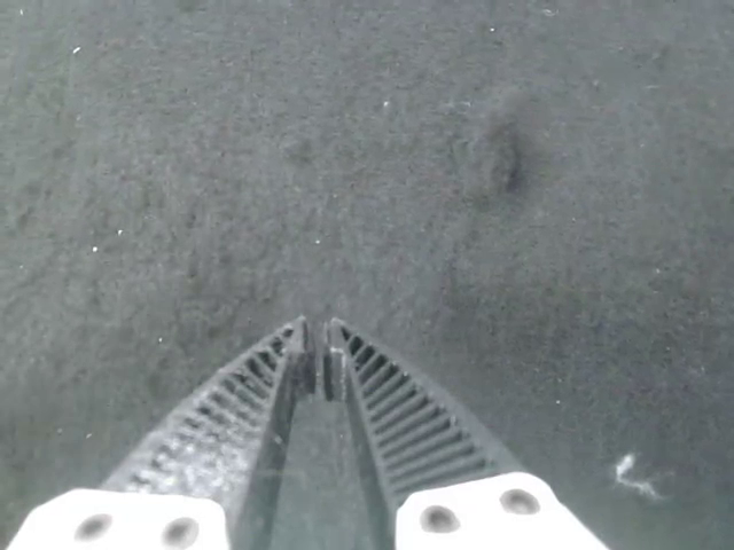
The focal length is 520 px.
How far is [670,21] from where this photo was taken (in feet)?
0.597

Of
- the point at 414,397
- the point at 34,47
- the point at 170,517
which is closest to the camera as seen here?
the point at 170,517

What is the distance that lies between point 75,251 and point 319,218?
0.092 metres

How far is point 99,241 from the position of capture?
19.3 centimetres

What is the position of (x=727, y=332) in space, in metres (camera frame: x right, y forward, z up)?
(0.110, 0.156, -0.019)

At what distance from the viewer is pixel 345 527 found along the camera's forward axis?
159 millimetres

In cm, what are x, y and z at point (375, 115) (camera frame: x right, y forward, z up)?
(0.5, 19.0, 5.6)

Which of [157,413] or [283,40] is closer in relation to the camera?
[157,413]

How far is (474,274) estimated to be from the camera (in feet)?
0.562

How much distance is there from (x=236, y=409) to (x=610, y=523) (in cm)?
11.7

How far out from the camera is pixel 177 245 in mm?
189

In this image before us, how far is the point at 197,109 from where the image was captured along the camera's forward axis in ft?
0.661

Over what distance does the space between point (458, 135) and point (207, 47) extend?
0.106 meters

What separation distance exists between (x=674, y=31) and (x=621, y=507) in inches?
6.22

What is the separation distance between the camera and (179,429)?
0.302 feet

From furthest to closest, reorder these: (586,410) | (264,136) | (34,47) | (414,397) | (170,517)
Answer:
(34,47), (264,136), (586,410), (414,397), (170,517)

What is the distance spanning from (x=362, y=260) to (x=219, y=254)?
0.169 feet

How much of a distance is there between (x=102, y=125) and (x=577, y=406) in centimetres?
19.9

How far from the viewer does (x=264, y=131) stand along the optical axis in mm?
195

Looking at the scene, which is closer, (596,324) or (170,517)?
(170,517)

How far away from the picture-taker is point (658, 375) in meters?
0.156

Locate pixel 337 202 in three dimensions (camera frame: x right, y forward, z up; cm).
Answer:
(-0.8, 18.4, 2.3)

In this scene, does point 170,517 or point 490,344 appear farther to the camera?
point 490,344
